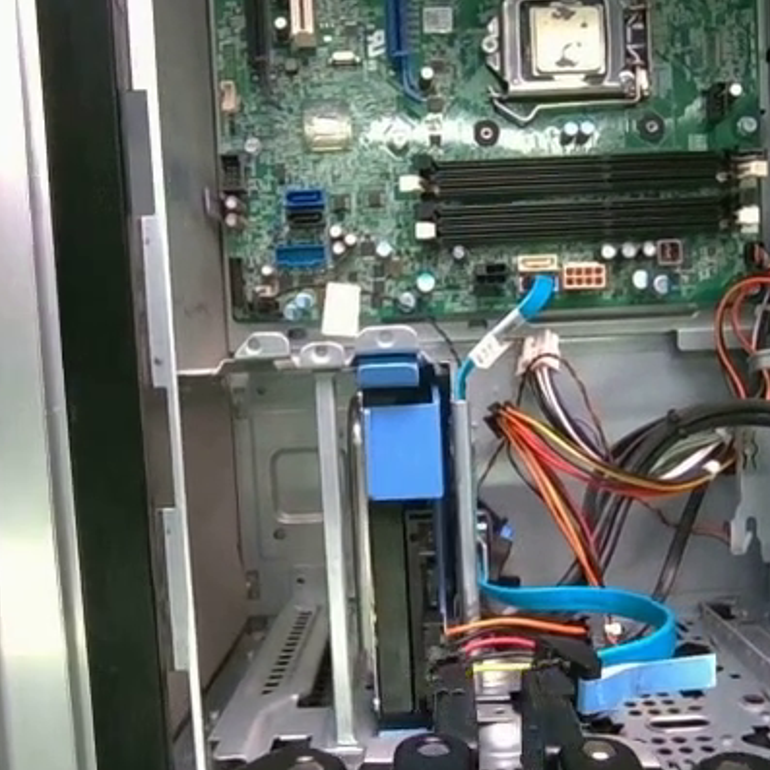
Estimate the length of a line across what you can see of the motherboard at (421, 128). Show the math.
Real size ≈ 24.8 cm
Opposite edges: (220, 128), (759, 128)
Apparent size = 759 - 220 = 539 px
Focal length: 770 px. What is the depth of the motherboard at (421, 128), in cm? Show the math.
Depth = focal length * real size / apparent size = 770 * 24.8 / 539 = 35.4 cm
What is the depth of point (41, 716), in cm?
38.6
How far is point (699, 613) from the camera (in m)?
0.380
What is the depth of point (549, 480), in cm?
31.0
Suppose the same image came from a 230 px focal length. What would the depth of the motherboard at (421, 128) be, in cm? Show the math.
Depth = focal length * real size / apparent size = 230 * 24.8 / 539 = 10.6 cm
